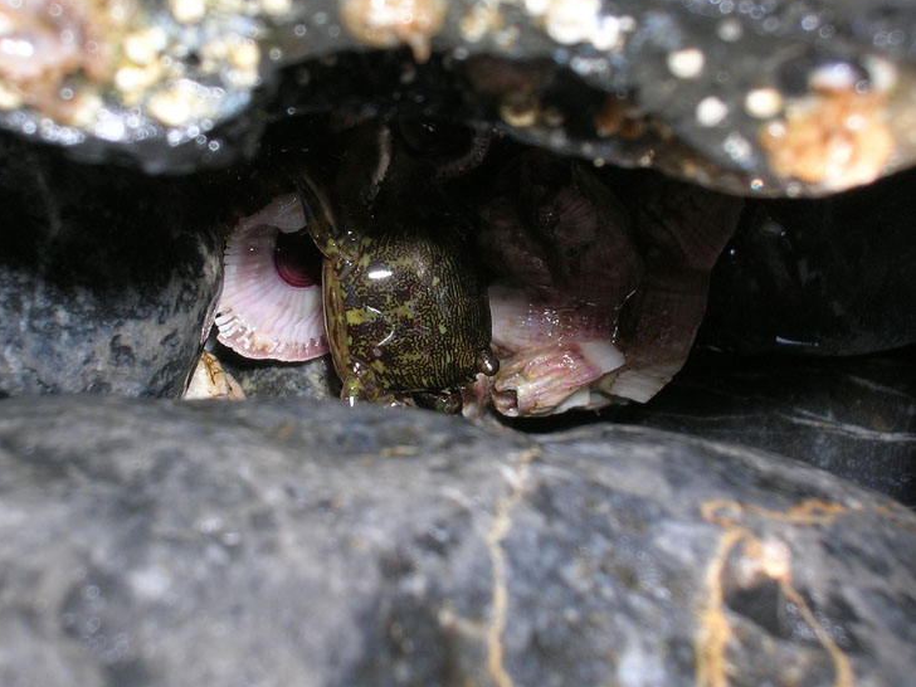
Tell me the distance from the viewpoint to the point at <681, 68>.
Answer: 0.103 m
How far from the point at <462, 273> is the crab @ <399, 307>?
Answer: 0.012 m
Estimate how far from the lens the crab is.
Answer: 0.172 m
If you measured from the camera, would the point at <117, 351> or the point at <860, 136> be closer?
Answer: The point at <860, 136>
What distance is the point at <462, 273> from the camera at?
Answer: 0.174 m
